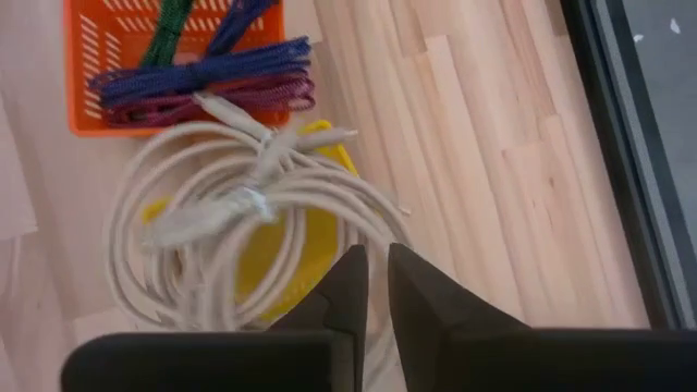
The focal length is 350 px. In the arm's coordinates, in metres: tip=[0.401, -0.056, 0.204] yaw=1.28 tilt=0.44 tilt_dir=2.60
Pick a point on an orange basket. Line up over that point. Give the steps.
Orange basket: pixel (110, 25)
Spot straight below the gripper: (330, 235)
Gap right in the image ≈ -0.180 m
Gap up in the image ≈ 0.170 m
Image right, in the arm's axes = (cos(yaw), sin(yaw)) = (cos(1.28), sin(1.28)) = (0.287, 0.958)
Image up, in the arm's axes = (-sin(yaw), cos(yaw)) = (-0.958, 0.287)
Move = gap right × image right + gap up × image up = -0.180 × (0.287, 0.958) + 0.170 × (-0.958, 0.287) = (-0.215, -0.124) m
New position = tip + move = (0.401, -0.056) + (-0.215, -0.124) = (0.186, -0.180) m
Length of the move = √((-0.215)² + (-0.124)²) = 0.248 m
Lined up to begin with (within 0.02 m)? 0.248 ≥ 0.02, so no
